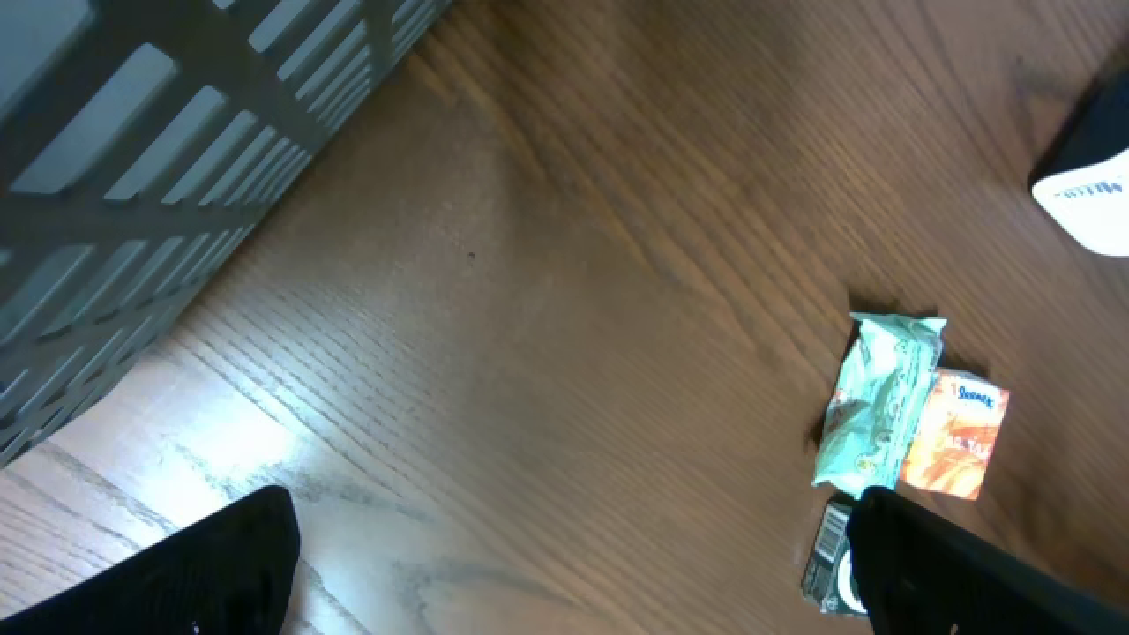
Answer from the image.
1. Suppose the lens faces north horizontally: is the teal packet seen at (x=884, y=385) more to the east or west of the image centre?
east
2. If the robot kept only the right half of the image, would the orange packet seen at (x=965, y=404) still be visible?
yes
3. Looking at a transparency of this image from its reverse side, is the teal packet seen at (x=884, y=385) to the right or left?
left
